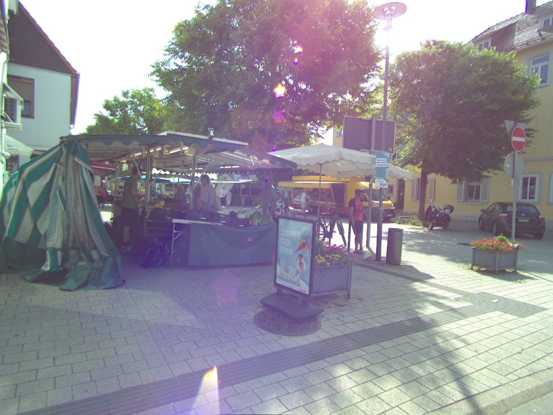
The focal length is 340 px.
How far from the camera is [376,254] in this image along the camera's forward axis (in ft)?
27.6

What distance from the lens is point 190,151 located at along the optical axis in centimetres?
644

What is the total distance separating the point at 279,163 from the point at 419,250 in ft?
19.7

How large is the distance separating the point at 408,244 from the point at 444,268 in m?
4.01

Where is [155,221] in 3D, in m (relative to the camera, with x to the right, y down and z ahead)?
(-2.80, 0.31, 7.72)

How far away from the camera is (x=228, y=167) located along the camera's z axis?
9.63 metres

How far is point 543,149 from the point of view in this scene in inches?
805

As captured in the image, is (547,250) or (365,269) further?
(547,250)

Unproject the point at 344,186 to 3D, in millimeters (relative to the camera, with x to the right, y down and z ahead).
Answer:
(4441, -1312, 22891)

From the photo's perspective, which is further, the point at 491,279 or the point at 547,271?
the point at 547,271

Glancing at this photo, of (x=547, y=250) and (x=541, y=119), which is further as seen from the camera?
(x=541, y=119)

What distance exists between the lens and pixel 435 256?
9.50 metres

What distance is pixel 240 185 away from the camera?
37831mm

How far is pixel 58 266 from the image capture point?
484 cm

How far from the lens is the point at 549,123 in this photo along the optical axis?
2023 centimetres

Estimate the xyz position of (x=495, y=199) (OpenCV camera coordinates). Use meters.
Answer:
(13.95, -0.48, 22.64)

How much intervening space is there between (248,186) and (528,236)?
26.2 m

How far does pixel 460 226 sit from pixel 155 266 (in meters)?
17.6

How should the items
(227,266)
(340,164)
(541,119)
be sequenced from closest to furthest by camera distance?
1. (227,266)
2. (340,164)
3. (541,119)

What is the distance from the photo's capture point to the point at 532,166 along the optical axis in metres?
20.9

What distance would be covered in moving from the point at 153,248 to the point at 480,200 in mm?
23504

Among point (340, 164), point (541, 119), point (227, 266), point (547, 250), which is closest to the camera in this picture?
point (227, 266)

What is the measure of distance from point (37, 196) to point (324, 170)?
8.28 m
